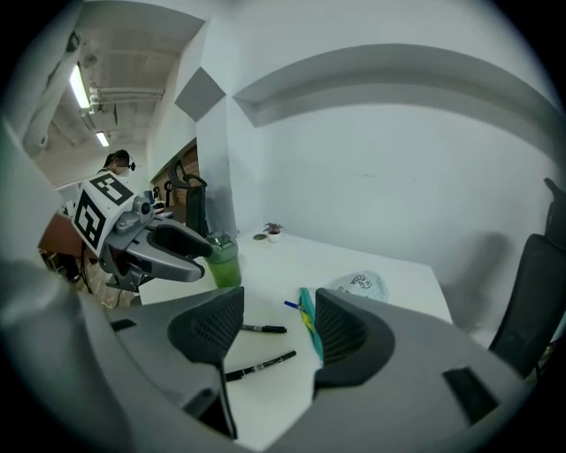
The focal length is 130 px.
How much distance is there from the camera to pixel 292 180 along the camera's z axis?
65.7 cm

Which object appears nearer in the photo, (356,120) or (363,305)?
(363,305)

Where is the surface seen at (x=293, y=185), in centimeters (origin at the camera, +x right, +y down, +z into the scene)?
(4.6, -19.0, 66.0)

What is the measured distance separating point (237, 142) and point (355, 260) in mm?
760

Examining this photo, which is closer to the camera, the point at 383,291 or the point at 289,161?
the point at 383,291

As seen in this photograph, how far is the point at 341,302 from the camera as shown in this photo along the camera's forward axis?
0.068 metres

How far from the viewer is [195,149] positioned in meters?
1.176

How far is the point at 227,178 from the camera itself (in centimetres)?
63.3

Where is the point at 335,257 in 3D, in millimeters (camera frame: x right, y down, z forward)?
(188, 125, 460)

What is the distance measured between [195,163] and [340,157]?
1.459m

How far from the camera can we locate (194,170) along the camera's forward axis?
51.16 inches

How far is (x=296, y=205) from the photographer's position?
68.3 centimetres

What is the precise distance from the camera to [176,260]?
13.5 cm

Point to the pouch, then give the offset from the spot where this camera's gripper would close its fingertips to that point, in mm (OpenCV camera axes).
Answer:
[358,285], offset (166, 81, 142)

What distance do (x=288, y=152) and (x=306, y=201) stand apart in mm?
261

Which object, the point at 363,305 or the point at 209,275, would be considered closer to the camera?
the point at 363,305

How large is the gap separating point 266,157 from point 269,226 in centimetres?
40.9

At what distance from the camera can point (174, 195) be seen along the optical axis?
197.5 centimetres
